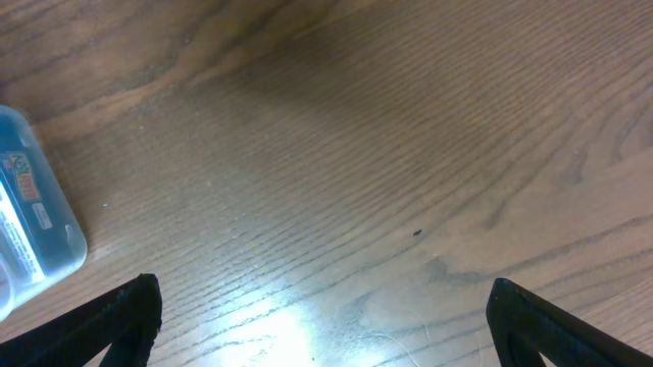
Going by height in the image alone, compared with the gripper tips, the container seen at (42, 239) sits higher.
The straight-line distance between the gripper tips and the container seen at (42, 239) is 0.184 m.
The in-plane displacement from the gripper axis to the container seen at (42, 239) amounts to 0.160 m left and 0.036 m down.
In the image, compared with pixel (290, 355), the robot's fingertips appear higher.
